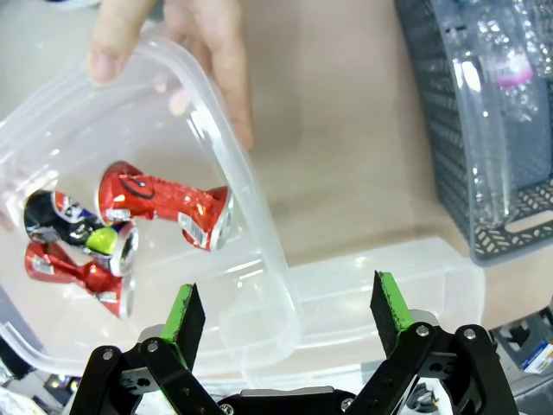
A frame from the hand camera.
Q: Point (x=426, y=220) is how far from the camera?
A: 0.377 meters.
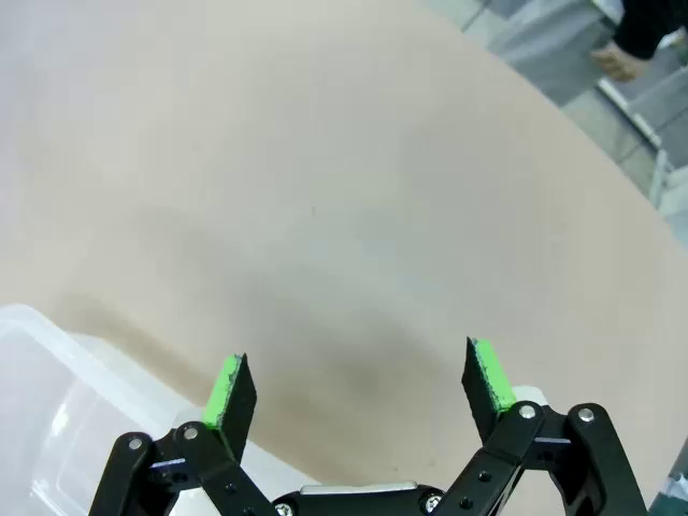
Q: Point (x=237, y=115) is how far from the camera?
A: 0.243 meters.
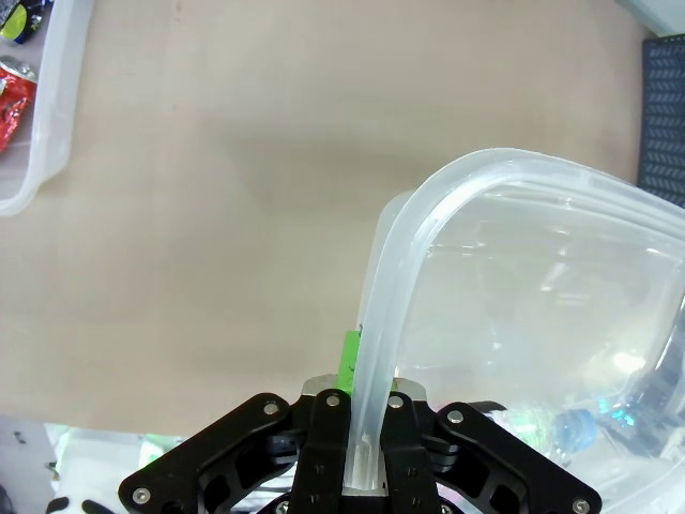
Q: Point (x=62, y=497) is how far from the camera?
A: 0.333 meters.
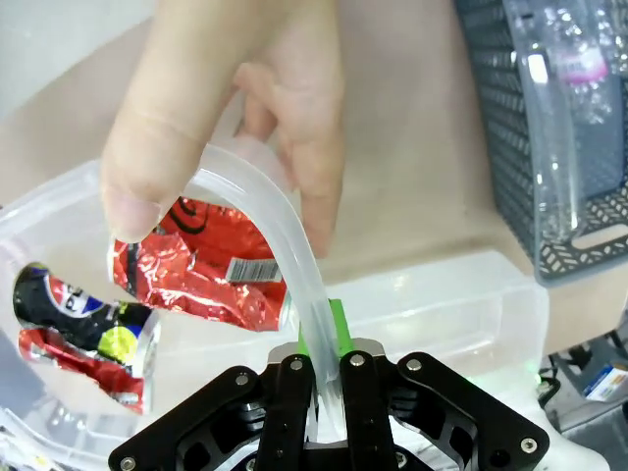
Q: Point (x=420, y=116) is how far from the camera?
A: 0.322 meters.
